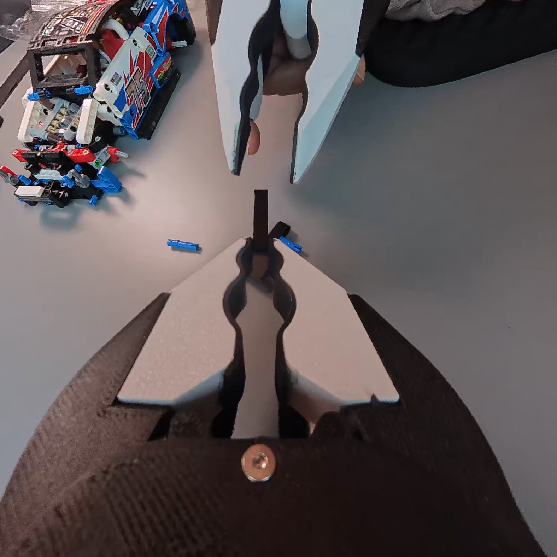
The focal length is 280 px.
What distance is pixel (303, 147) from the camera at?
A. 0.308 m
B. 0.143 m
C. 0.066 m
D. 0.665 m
B. 0.143 m
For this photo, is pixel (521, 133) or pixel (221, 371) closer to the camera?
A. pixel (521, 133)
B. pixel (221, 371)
B. pixel (221, 371)
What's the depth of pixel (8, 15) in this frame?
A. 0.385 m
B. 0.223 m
A. 0.385 m
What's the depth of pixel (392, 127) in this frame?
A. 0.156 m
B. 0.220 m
B. 0.220 m
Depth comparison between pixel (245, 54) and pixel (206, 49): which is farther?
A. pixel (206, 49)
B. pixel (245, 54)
A. pixel (206, 49)
